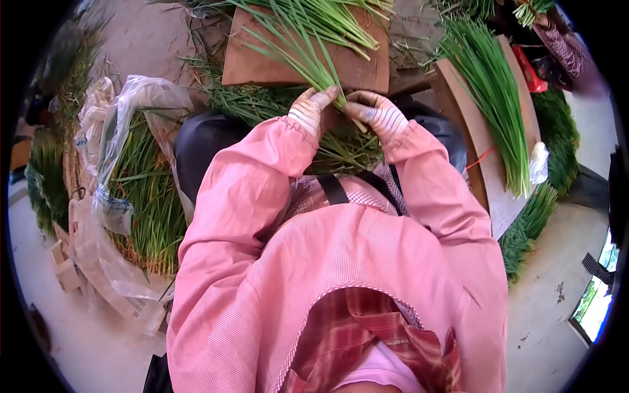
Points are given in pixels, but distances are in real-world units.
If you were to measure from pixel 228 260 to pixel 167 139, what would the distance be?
0.40 metres

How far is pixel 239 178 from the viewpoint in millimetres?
259

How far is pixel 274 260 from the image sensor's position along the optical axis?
181 millimetres

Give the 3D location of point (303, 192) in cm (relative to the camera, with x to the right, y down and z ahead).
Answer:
(-2.8, -1.4, 41.1)

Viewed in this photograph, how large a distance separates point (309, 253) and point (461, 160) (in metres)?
0.36

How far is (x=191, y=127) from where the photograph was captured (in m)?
0.26

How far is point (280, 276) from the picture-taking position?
0.18 m

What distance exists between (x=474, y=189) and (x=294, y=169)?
54.8cm

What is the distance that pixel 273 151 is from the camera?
27.4 centimetres

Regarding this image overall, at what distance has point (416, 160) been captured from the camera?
0.27 meters

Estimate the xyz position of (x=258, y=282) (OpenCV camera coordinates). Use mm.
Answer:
(-47, 67, 148)

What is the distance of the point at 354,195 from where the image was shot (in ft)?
1.08

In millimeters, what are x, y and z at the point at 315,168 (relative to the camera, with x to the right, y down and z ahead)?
(-4, -81, 531)

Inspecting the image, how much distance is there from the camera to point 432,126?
1.126 feet

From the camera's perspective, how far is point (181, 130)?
27.0 centimetres
